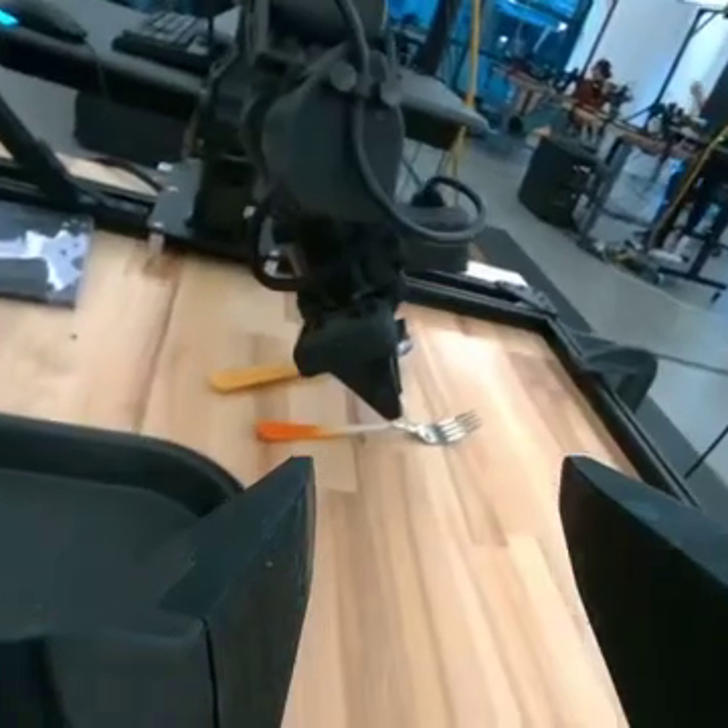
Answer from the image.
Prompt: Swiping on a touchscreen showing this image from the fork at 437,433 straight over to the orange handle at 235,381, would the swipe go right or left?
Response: left

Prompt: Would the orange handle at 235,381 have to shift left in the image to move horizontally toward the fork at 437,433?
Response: no

